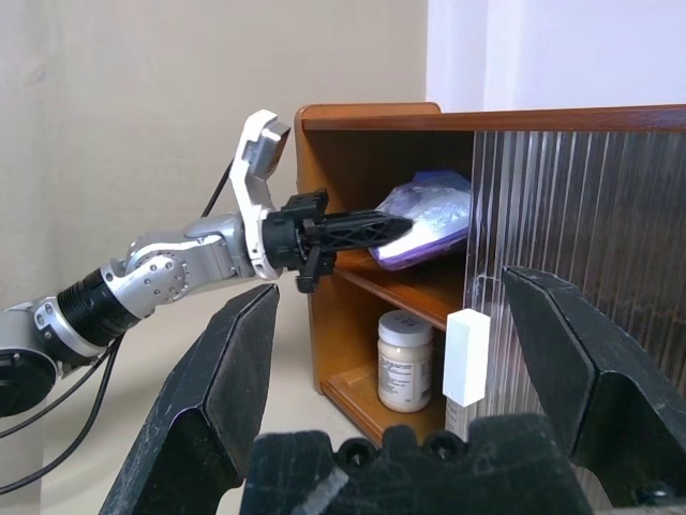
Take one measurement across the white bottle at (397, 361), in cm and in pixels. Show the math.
Actual size ≈ 5.0 cm
Edge pixels: (378, 361), (431, 361)
Size in the image = 431 − 378 = 53 px
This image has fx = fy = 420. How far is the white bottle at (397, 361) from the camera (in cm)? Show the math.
Depth = focal length × actual size ÷ size in the image = 420 × 5.0 ÷ 53 = 39.6 cm
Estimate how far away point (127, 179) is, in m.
0.72
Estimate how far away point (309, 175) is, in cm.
39.0
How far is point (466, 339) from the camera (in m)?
0.25
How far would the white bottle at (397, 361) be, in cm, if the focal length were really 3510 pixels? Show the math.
Depth = focal length × actual size ÷ size in the image = 3510 × 5.0 ÷ 53 = 331.1 cm
